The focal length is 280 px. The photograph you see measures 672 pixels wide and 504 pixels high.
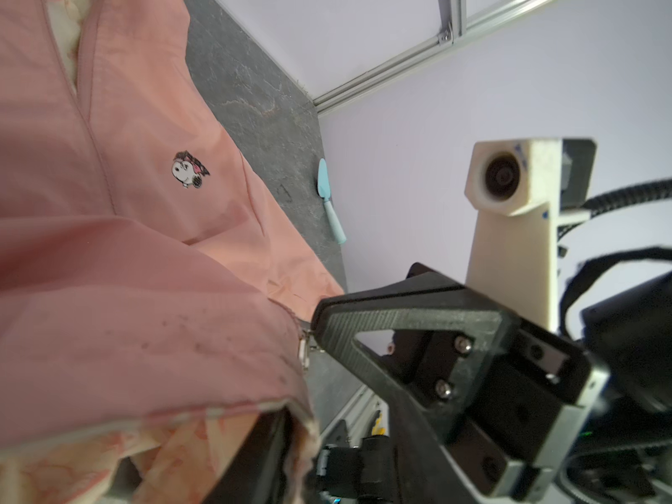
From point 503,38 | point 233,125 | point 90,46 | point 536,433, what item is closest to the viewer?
point 536,433

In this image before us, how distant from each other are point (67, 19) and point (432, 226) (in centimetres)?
68.6

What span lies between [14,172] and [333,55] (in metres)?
0.680

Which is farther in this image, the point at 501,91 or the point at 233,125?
the point at 501,91

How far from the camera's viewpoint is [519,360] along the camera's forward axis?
108mm

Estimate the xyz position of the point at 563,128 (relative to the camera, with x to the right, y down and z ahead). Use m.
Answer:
(0.494, -0.252, 0.615)

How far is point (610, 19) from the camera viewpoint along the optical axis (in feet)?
1.903

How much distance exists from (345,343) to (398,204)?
2.239 ft

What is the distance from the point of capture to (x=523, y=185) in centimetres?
10.8

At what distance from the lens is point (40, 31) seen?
20.2cm

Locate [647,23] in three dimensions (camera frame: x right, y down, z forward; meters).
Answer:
(0.620, -0.426, 0.559)

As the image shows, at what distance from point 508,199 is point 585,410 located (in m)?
0.072

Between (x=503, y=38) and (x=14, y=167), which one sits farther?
(x=503, y=38)

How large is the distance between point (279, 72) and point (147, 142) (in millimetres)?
459

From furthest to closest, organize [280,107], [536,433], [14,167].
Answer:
[280,107] → [14,167] → [536,433]

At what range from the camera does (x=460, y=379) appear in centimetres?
10.7

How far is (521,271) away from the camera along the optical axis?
11.4 cm

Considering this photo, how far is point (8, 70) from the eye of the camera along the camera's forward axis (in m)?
0.183

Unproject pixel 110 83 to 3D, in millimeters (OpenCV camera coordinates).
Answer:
(-199, -139, 246)

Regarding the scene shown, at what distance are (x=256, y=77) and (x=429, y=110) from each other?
43.3 cm

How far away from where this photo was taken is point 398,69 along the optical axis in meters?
0.734

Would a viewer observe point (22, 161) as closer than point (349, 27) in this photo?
Yes

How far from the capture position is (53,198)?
0.195 meters
